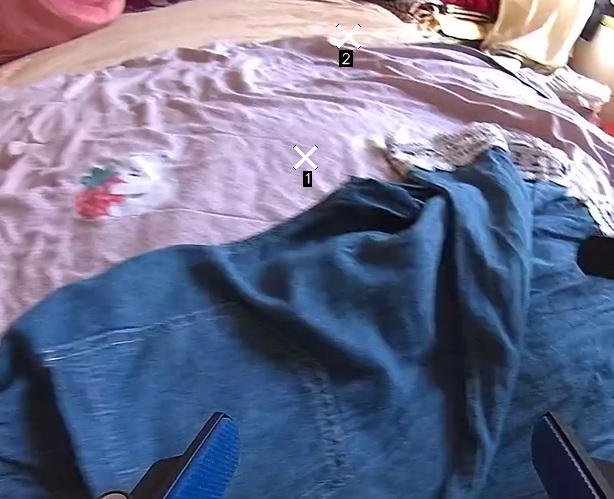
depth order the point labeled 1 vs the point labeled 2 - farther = point labeled 2
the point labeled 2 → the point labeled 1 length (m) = 0.652
